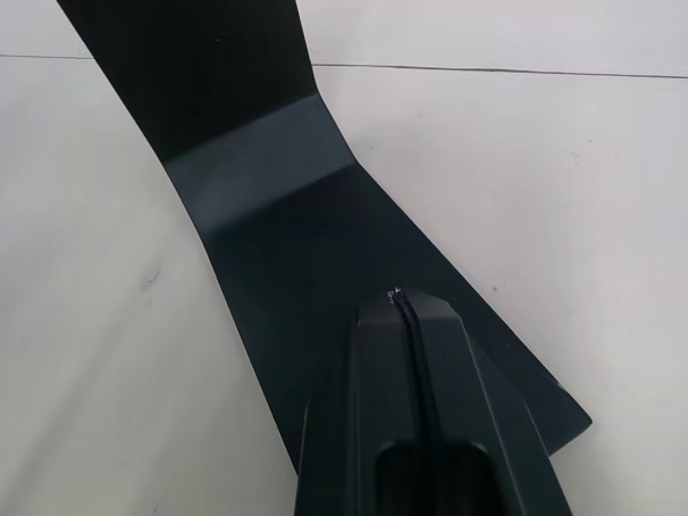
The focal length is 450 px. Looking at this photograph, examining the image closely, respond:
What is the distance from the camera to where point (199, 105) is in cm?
11.7

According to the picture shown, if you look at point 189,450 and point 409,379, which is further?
point 189,450

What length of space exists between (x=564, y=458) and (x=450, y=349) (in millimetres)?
41

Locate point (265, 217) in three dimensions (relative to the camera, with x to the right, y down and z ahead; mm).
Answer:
(-22, -11, 128)

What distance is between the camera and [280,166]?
0.129m

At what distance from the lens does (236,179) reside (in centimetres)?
12.8

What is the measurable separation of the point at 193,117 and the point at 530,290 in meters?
0.097

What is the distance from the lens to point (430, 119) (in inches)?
5.99

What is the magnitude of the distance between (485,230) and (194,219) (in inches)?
3.26

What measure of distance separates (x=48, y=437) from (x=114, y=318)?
32mm

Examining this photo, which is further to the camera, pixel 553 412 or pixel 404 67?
pixel 404 67

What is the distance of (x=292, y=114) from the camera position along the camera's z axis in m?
0.129

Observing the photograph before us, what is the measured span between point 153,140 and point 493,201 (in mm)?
94

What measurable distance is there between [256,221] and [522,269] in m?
0.073

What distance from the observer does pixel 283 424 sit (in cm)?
9.4

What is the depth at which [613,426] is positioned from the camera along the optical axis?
87mm

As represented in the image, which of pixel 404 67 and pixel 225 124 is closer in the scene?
pixel 225 124

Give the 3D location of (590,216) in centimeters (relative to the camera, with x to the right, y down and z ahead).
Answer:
(6.7, -1.1, 11.9)

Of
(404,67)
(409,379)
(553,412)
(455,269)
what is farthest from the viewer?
(404,67)

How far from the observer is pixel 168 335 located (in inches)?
4.61

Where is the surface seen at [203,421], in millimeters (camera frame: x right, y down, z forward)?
(-31, 37, 100)

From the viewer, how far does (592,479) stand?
82 mm

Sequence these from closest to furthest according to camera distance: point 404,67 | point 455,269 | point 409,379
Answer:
point 409,379 < point 455,269 < point 404,67
